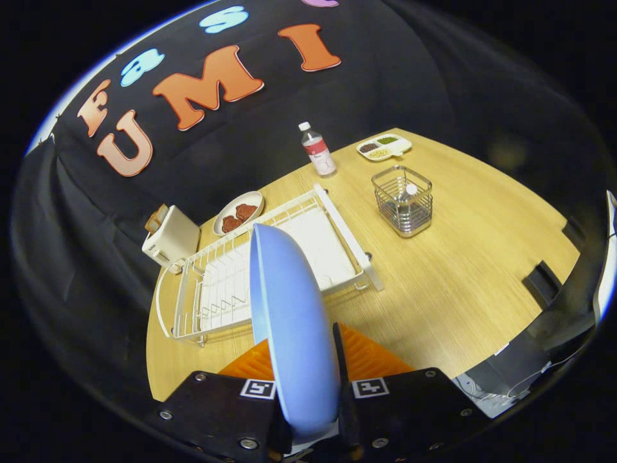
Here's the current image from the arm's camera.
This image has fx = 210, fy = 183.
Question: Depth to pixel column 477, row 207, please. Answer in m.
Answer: 0.289 meters

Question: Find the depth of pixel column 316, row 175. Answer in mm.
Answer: 644 millimeters

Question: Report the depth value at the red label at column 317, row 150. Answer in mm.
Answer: 514 millimeters

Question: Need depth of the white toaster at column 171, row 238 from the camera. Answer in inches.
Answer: 20.2 inches

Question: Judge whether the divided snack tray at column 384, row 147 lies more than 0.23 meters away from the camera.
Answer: yes

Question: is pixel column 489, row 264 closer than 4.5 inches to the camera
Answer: no

